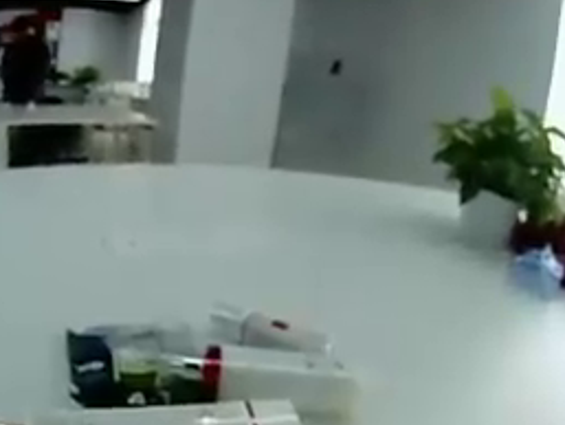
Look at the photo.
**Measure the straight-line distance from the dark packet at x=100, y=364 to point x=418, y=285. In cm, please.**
About 49.8 centimeters.

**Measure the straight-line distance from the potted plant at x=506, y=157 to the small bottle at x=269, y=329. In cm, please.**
About 83.1 centimeters.

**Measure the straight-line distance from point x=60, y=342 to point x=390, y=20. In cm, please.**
About 312.8 centimeters.

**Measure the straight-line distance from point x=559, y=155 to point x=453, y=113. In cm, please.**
About 176.1 centimeters.

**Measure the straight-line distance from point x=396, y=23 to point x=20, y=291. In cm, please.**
About 304.1 centimeters.

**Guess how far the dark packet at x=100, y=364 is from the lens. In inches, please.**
It's about 13.7 inches away.

